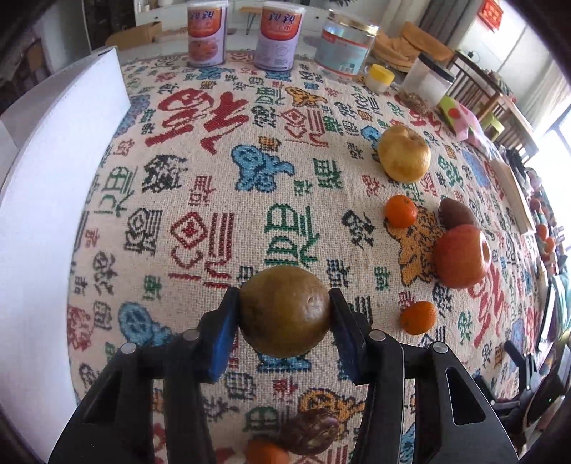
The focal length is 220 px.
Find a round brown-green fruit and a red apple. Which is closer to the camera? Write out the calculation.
Round brown-green fruit: pixel (284, 303), depth ≈ 9.0 cm
Red apple: pixel (460, 255), depth ≈ 15.3 cm
Depths: 9.0 < 15.3
Closer: round brown-green fruit
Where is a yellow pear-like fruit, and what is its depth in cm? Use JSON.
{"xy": [403, 152], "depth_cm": 18.9}
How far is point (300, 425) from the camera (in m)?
0.104
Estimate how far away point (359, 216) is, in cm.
19.8
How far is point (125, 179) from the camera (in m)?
0.171
